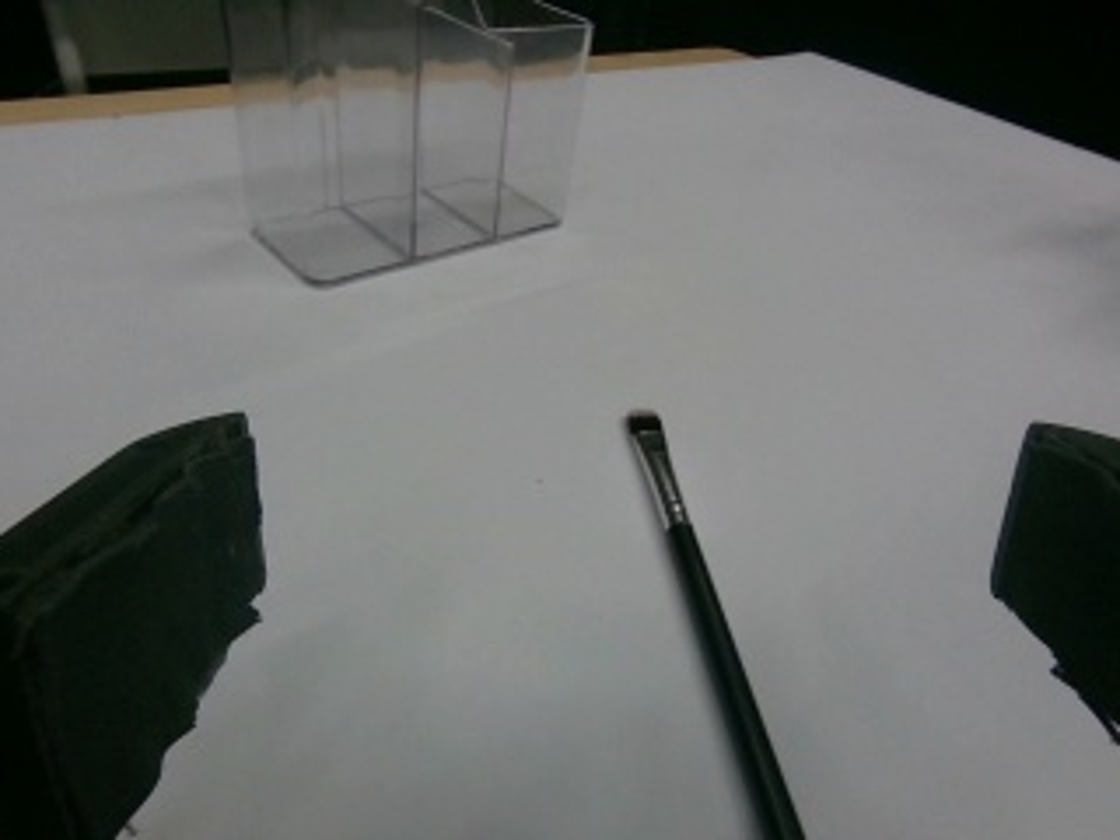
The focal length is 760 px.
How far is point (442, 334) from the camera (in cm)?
27.1
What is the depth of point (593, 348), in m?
0.277
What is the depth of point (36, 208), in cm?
30.0
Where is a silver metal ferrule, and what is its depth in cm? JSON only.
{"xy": [652, 446], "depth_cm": 23.7}
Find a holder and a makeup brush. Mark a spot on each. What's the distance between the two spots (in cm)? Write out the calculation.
Holder: pixel (411, 96), depth ~ 26.3 cm
Makeup brush: pixel (729, 691), depth ~ 17.3 cm
Difference across the image ~ 19.6 cm
Depth difference = 26.3 - 17.3 = 9.0 cm
Distance = sqrt(difference across the image**2 + depth difference**2) = sqrt(19.6**2 + 9.0**2) = 21.6 cm
